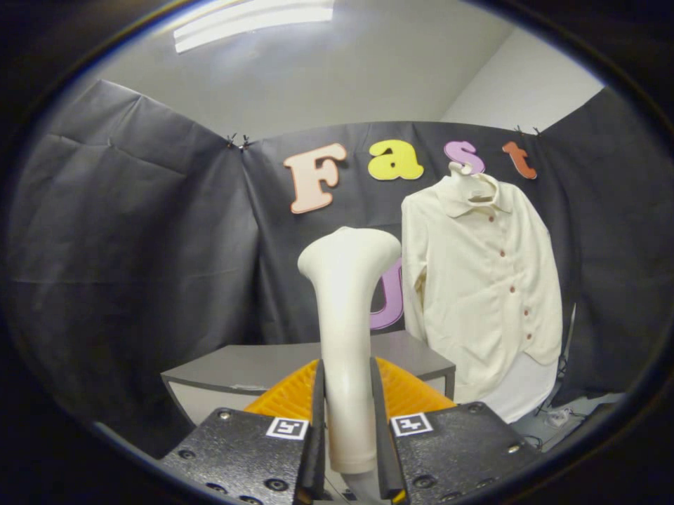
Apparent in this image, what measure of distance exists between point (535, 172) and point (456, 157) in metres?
0.519

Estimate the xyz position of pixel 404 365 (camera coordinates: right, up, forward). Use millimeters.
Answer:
(107, -207, 316)

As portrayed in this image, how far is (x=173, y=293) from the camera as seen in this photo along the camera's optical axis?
518 millimetres

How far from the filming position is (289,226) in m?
0.874

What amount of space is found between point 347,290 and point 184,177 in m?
0.769

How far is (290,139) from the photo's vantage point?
963 mm

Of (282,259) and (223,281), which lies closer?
(223,281)

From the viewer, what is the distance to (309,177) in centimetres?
89.0

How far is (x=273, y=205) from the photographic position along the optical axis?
89.0 cm

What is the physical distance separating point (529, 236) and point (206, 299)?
0.939 meters

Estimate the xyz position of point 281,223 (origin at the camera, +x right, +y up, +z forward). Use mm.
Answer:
(-216, 131, 878)

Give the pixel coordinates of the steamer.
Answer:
(347, 330)

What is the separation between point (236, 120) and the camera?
183.5 cm

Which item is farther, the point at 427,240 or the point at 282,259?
the point at 282,259

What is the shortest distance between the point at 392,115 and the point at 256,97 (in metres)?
1.514

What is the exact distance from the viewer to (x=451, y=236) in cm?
46.9

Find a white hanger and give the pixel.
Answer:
(457, 172)

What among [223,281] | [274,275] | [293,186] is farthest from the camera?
[293,186]

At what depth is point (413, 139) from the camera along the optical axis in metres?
0.920
